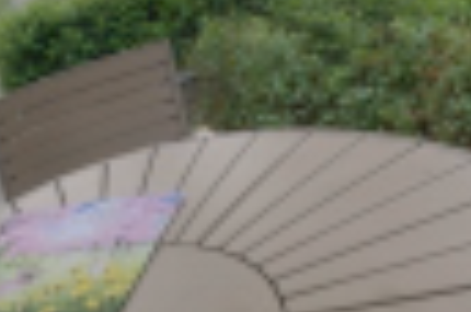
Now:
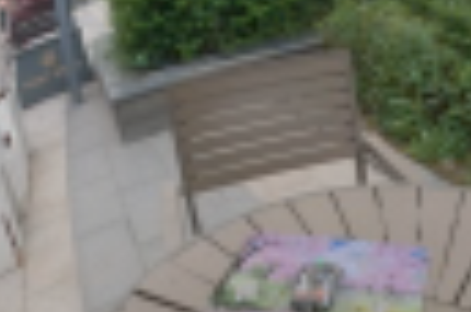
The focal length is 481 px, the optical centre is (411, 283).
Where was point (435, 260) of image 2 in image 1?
[191, 201]
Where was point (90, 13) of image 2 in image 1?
out of view
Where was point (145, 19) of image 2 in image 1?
[19, 73]
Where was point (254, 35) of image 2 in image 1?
hidden
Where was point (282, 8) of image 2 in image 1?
hidden
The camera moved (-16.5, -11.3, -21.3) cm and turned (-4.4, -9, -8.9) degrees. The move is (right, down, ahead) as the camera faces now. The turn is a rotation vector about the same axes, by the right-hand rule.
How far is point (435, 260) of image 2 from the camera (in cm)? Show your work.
Match in image 1: (191, 201)
Lens distortion: too large to triangulate
Depth by eye ≈ 67.5 cm
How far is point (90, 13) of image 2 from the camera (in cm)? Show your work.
Match in image 1: out of view, so can't triangulate
Depth by eye ≈ 413.4 cm
